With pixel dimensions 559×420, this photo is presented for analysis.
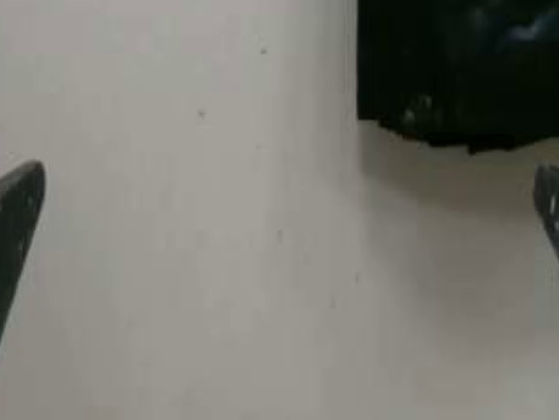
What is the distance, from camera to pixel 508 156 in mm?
582

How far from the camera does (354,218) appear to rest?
1.943 feet

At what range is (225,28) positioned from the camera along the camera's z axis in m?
0.542

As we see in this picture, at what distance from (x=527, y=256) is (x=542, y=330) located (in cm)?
6.3

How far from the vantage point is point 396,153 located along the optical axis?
57.9 centimetres

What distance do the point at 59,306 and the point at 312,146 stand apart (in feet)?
0.937

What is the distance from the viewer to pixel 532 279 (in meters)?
0.610

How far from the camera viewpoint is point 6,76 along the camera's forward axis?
0.549m

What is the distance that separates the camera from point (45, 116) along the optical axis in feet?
1.834

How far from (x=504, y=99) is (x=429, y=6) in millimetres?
82

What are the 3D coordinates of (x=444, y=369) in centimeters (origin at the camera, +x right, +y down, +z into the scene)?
(16.9, 12.2, 63.4)

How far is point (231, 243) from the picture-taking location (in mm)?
594

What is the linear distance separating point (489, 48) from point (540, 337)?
0.841 ft

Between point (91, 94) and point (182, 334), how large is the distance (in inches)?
8.02

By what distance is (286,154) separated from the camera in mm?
573

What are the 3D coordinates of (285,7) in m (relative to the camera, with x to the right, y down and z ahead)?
(0.005, -0.136, 0.538)

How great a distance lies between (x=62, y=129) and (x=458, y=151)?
376mm

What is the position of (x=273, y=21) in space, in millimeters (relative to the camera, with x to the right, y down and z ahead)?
(-6, -128, 541)
